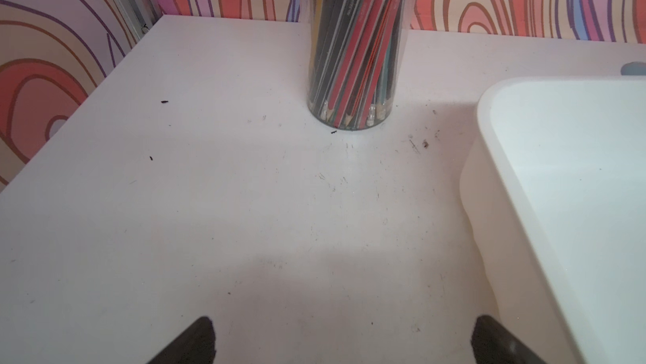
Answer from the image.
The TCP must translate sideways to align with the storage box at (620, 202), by 21 centimeters right.
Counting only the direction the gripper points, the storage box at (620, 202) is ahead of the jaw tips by 11 centimeters.
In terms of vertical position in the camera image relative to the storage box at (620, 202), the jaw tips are further down.
